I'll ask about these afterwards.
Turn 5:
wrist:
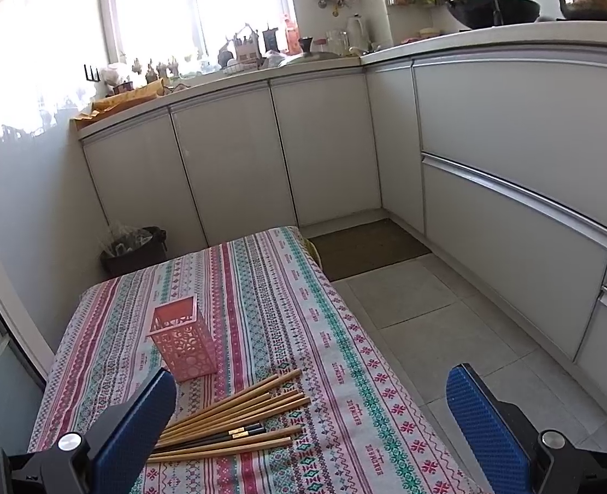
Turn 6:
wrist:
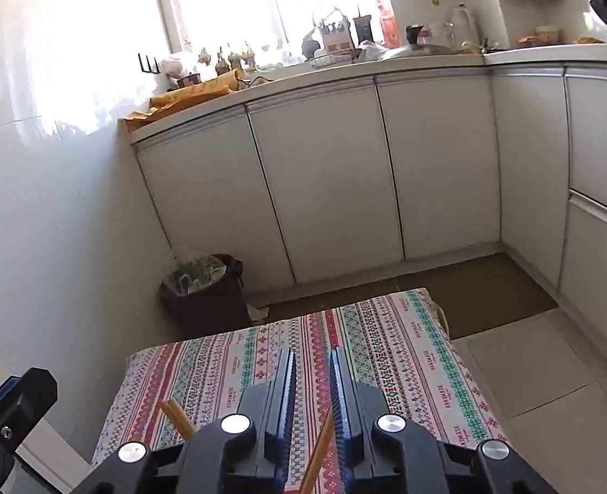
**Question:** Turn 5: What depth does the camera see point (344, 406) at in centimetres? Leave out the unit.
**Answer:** 38.3

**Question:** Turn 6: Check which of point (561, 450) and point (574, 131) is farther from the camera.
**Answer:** point (574, 131)

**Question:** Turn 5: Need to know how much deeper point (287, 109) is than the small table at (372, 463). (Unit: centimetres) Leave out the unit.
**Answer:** 100.4

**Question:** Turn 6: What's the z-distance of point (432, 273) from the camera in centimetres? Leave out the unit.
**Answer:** 123.2

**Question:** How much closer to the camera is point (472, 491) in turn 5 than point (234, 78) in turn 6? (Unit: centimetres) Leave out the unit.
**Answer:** 86.4

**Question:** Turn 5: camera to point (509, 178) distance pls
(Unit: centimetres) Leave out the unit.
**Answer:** 69.7

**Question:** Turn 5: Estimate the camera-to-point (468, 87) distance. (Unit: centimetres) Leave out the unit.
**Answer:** 73.2

